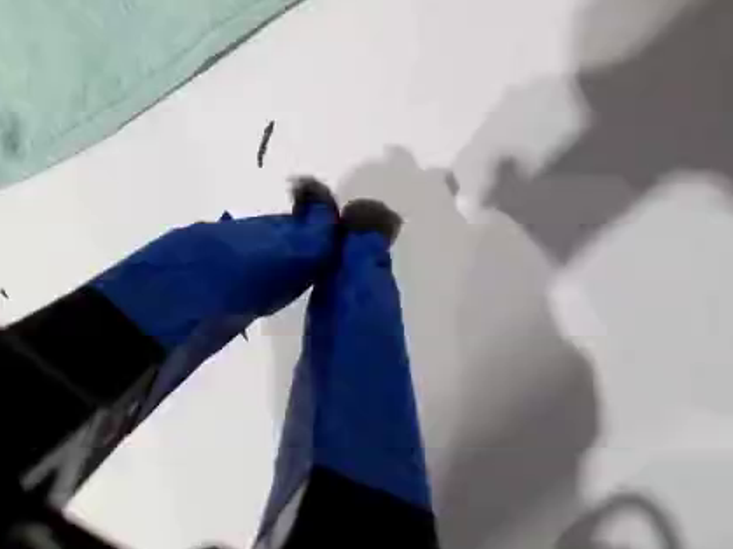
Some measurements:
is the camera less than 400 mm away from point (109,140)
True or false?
true
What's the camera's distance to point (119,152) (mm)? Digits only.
230
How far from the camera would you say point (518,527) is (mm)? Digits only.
196
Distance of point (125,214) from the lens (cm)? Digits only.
23.1
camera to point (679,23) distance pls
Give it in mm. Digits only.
172
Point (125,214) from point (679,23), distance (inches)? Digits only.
5.6
